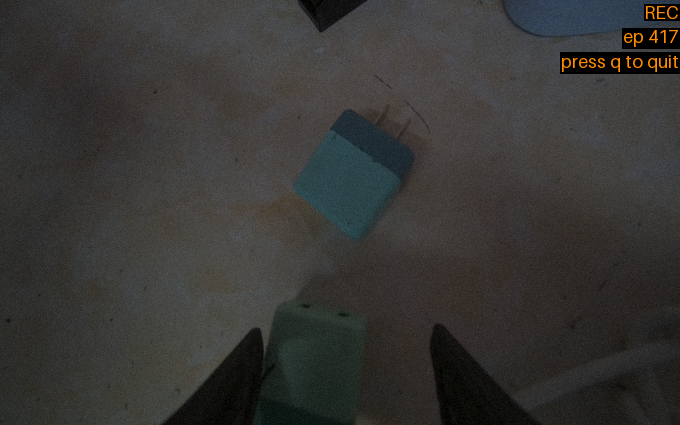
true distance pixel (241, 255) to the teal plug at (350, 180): 77 millimeters
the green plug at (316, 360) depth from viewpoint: 94 millimeters
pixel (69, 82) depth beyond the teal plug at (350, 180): 77 millimeters
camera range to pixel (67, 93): 180 millimeters
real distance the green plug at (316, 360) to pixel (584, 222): 135 millimeters
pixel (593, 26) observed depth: 124 millimeters
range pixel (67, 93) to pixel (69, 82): 9 millimeters
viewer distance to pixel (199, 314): 132 millimeters
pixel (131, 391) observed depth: 129 millimeters
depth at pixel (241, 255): 135 millimeters
